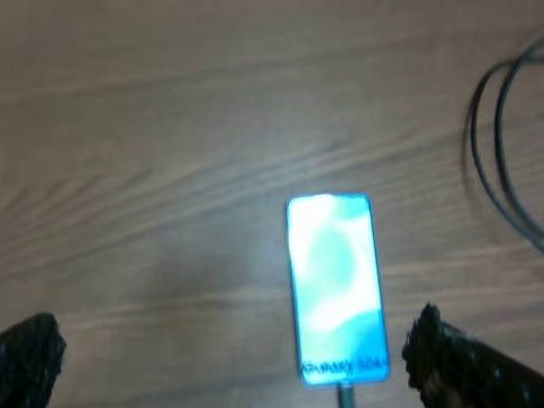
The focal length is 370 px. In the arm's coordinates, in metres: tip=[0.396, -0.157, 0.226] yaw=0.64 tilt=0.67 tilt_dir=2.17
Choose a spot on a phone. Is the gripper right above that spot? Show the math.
Phone: at (332, 247)
Going straight down, the gripper lands at: (231, 299)
Error right in the picture ≈ 0.087 m
Error up in the picture ≈ 0.045 m
Picture right, in the arm's axes = (cos(yaw), sin(yaw)) = (cos(0.64), sin(0.64)) = (0.802, 0.597)
Picture up, in the arm's axes = (-sin(yaw), cos(yaw)) = (-0.597, 0.802)
Move = error right × picture right + error up × picture up = 0.087 × (0.802, 0.597) + 0.045 × (-0.597, 0.802) = (0.043, 0.088) m
Target = tip + move = (0.396, -0.157) + (0.043, 0.088) = (0.439, -0.069) m
Length of the move = √(0.043² + 0.088²) = 0.098 m
Lined up (within 0.02 m)? 0.098 ≥ 0.02, so no
